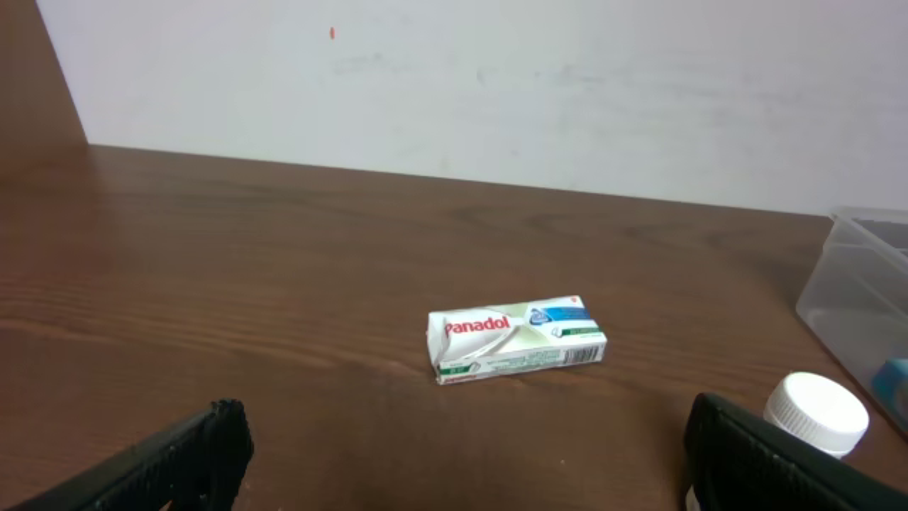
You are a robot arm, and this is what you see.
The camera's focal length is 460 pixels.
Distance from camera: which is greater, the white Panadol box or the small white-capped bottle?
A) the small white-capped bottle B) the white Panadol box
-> B) the white Panadol box
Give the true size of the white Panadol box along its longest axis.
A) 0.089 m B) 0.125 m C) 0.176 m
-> B) 0.125 m
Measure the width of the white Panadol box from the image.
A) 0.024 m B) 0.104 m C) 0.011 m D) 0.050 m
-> D) 0.050 m
